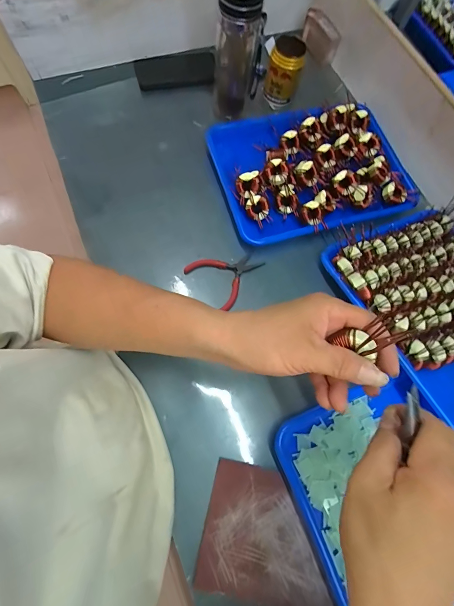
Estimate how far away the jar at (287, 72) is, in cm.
57.3
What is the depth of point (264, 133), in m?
0.509
